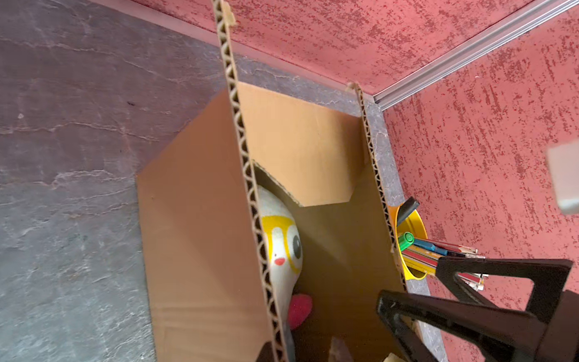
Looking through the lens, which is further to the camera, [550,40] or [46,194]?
[550,40]

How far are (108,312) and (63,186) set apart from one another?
0.322ft

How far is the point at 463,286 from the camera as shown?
20.6 cm

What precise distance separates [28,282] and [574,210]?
1.047 feet

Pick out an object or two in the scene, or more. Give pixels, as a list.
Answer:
- white plush toy (281,240)

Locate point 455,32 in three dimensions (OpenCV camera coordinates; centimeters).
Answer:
(32.1, -26.6, 53.8)

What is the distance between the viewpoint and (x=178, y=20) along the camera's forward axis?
35.2 cm

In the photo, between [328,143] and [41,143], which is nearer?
[328,143]

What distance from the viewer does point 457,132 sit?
2.027 feet

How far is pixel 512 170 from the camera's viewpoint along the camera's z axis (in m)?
0.545

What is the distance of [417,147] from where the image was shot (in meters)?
0.683

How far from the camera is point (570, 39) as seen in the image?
0.487 meters

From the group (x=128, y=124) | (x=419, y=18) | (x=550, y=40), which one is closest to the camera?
(x=128, y=124)

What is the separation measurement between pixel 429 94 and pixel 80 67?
659 millimetres

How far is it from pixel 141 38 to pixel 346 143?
9.68 inches

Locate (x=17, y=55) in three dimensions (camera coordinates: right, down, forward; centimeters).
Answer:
(-21.0, -9.0, 23.4)

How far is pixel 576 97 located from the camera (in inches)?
18.93

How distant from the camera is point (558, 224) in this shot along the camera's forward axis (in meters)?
0.496
